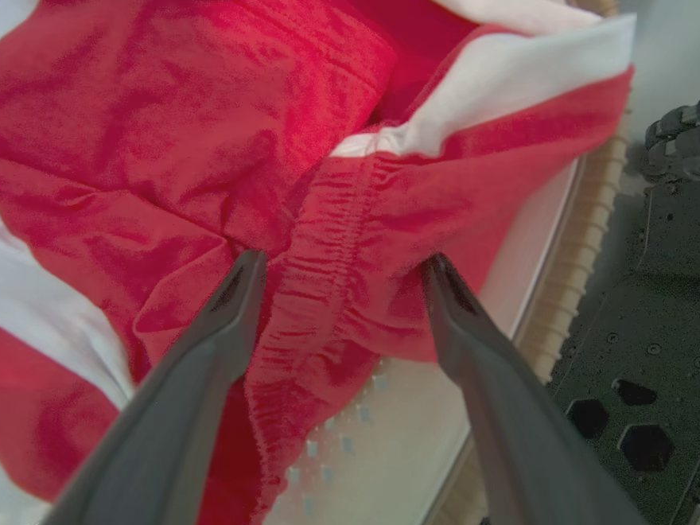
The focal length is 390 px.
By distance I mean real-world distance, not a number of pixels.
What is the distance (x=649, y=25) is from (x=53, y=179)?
1.602 ft

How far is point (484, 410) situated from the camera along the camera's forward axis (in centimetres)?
7.2

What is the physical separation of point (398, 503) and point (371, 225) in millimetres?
86

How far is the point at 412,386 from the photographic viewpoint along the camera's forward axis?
0.140 meters

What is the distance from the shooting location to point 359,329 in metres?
0.122

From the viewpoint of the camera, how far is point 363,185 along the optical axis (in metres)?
0.114

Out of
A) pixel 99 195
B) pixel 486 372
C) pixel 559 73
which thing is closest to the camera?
pixel 486 372

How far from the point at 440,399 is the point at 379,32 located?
0.138 meters

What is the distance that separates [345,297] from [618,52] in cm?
9.6

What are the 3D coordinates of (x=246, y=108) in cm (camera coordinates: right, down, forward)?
(-3.9, -5.9, 14.2)

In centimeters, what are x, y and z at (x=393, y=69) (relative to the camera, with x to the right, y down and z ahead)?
(1.8, -7.7, 15.1)

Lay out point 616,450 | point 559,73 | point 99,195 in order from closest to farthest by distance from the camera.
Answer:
point 559,73 → point 99,195 → point 616,450

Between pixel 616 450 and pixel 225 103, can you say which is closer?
pixel 225 103

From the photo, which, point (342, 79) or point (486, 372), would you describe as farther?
point (342, 79)

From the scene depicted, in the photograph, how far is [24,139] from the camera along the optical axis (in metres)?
0.126

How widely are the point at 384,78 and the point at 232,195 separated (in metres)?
0.076

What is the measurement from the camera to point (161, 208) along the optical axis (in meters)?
0.143

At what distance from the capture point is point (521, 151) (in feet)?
0.344

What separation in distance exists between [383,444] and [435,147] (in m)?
0.102

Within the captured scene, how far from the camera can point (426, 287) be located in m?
0.102

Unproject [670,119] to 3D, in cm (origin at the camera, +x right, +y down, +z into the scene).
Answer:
(24.6, -10.9, 29.2)

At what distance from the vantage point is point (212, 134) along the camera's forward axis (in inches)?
5.62

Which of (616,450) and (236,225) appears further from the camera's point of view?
(616,450)
